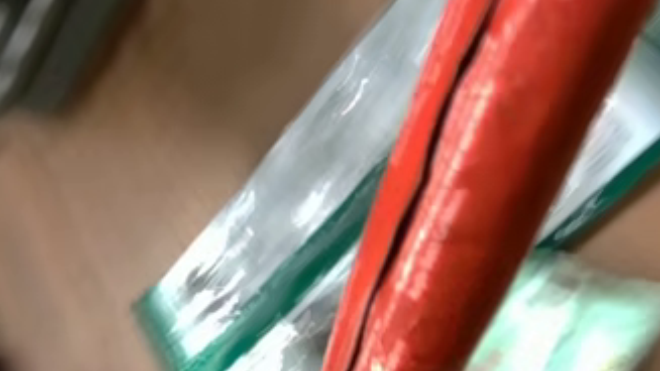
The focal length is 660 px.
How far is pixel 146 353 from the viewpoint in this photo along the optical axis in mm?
380

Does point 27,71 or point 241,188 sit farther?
point 27,71

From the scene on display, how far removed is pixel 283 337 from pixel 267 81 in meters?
0.137

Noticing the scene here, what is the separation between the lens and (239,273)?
328mm

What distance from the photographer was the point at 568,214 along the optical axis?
247mm

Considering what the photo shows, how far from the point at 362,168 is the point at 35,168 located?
28.7 centimetres

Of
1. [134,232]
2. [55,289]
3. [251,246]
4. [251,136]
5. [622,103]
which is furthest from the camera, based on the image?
[55,289]

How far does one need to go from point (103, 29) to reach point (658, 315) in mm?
372

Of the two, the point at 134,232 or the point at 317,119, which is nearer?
the point at 317,119

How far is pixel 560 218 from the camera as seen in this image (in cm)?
24.8

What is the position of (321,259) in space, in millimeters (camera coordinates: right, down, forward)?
(-4, 35, 306)

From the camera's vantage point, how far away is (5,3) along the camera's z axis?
0.385m

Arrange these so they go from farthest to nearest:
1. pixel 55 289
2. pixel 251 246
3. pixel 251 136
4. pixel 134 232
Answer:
pixel 55 289 > pixel 134 232 > pixel 251 136 > pixel 251 246

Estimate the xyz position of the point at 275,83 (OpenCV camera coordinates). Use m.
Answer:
(-0.029, -0.054, 0.352)

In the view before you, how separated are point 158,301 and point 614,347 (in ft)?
0.761

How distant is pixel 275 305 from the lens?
315 mm

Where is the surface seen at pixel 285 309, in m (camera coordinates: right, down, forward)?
(-0.021, 0.060, 0.311)

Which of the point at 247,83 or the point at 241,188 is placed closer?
the point at 241,188

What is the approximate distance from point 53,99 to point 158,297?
0.185m

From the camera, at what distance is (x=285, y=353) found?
304mm

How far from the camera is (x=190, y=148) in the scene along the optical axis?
1.253ft

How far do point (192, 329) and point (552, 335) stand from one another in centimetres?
18.6

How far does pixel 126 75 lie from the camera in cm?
42.5
